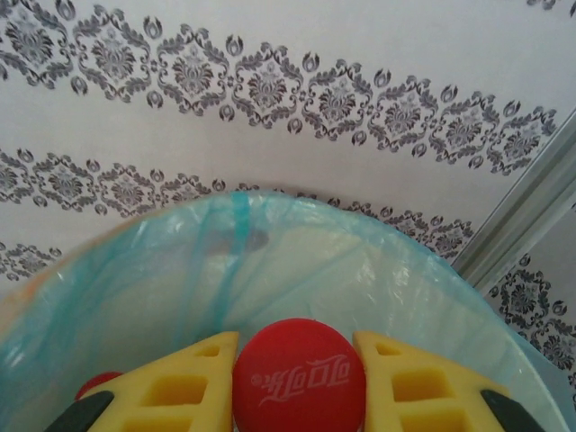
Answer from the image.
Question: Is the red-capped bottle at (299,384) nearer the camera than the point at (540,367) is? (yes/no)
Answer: Yes

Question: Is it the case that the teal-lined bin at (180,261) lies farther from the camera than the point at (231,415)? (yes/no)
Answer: Yes

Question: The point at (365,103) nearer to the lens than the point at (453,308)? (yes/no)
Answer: No

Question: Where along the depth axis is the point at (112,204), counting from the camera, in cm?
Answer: 36.6

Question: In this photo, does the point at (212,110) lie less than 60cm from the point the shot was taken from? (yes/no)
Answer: Yes

